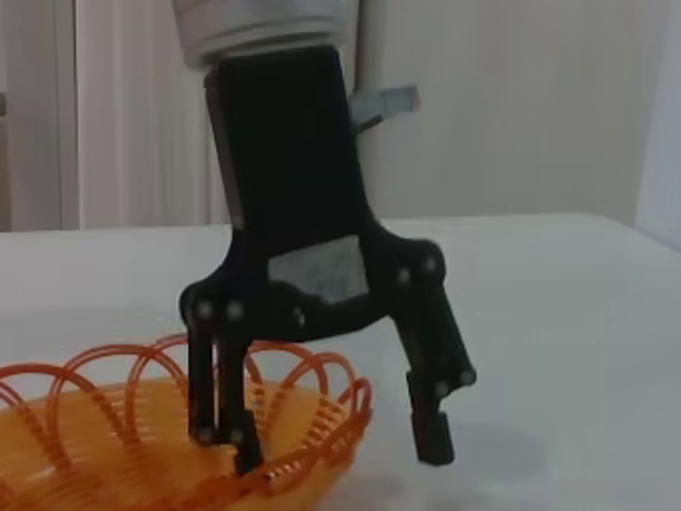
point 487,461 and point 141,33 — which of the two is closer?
point 487,461

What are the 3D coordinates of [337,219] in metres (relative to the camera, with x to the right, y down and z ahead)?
(-0.001, -0.012, 0.395)

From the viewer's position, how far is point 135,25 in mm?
1802

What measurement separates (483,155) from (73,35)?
719 millimetres

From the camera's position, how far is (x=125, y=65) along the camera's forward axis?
1.813 m

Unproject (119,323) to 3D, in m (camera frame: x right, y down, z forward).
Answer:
(-0.115, 0.036, 0.634)

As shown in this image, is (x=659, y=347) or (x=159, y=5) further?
(x=159, y=5)

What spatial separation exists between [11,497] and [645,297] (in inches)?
16.47

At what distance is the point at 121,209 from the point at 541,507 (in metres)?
1.489

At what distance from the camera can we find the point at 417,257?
0.407m

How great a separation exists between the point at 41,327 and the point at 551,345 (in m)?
0.264

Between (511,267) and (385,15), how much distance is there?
1144 millimetres

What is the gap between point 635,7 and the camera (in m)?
1.157

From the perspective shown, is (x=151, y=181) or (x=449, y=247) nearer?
(x=449, y=247)

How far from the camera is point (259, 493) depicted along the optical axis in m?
0.381

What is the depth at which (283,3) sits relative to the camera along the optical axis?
0.381m

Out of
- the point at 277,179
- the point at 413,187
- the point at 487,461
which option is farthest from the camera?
the point at 413,187

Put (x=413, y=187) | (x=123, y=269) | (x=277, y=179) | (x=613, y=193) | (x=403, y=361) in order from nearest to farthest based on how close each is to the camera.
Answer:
(x=277, y=179) < (x=403, y=361) < (x=123, y=269) < (x=613, y=193) < (x=413, y=187)

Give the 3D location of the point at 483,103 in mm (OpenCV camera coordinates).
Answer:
(177, -188, 1505)

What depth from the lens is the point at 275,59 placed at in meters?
0.383

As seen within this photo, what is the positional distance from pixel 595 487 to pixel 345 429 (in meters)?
0.127

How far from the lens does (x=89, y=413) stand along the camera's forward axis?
1.529 ft

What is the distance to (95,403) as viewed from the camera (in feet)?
1.534
